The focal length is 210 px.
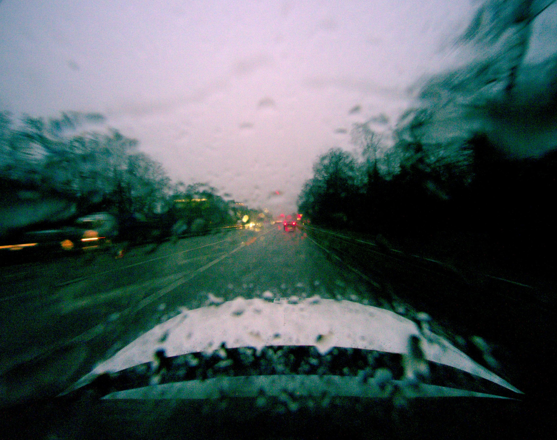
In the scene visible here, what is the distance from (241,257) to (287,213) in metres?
39.3

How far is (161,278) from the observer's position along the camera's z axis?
579 cm

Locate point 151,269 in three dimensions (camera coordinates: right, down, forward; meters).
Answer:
(-4.60, 1.75, 7.32)

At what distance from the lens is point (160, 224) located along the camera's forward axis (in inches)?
1417

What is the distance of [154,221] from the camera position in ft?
113

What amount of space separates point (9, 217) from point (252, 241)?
2795 centimetres

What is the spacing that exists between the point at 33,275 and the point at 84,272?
8.22ft

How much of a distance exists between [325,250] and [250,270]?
482cm

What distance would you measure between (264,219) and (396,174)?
183ft

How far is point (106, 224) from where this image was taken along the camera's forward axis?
86.1 ft

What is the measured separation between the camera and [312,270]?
20.8ft

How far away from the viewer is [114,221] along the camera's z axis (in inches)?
1077

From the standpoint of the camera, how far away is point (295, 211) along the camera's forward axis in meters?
48.3

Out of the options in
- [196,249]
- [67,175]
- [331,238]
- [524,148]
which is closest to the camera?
[524,148]

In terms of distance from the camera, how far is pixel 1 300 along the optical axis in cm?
458

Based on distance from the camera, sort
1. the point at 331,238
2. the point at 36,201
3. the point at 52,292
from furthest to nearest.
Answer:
the point at 36,201 → the point at 331,238 → the point at 52,292

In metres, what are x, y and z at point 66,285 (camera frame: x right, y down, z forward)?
(-5.98, 1.83, 5.78)

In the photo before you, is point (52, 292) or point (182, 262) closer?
point (52, 292)

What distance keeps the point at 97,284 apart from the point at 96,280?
1.86 ft

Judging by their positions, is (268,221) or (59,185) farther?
(268,221)

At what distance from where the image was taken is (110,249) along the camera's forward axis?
1634 centimetres

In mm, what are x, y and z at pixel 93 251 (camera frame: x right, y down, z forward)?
(-13114, 2252, 14492)

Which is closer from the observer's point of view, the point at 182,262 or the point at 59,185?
the point at 182,262
